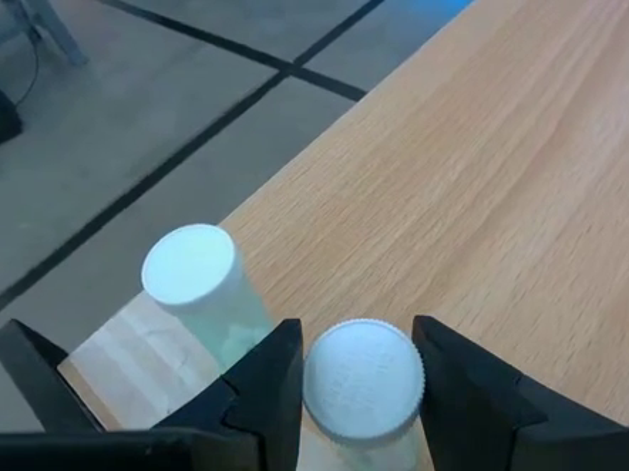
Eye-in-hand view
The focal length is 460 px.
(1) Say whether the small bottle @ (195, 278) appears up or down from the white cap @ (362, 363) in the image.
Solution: up
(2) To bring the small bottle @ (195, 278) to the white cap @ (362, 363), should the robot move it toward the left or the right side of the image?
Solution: right
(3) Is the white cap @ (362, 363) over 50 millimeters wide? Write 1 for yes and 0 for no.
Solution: 0
